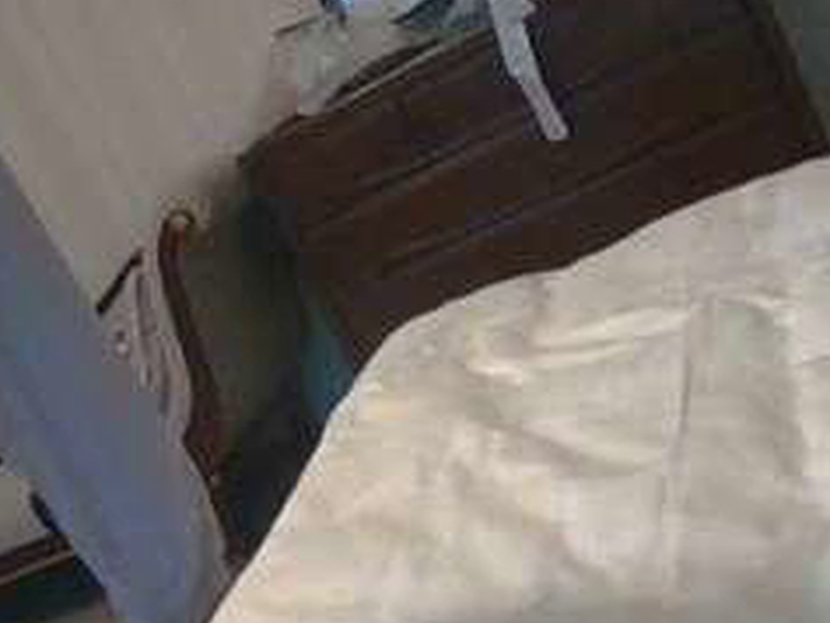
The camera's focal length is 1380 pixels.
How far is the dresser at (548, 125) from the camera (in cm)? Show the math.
Actual span ≈ 114.3 cm
Opposite edges: (288, 242), (774, 24)
Span in the image = √((774 - 288)² + (242 - 24)²) = 533 px
Distance from the camera = focal length × actual span / span in the image = 1380 × 114.3 / 533 = 295.9 cm
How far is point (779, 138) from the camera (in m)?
2.842
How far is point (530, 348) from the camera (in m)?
1.404
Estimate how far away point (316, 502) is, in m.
1.298
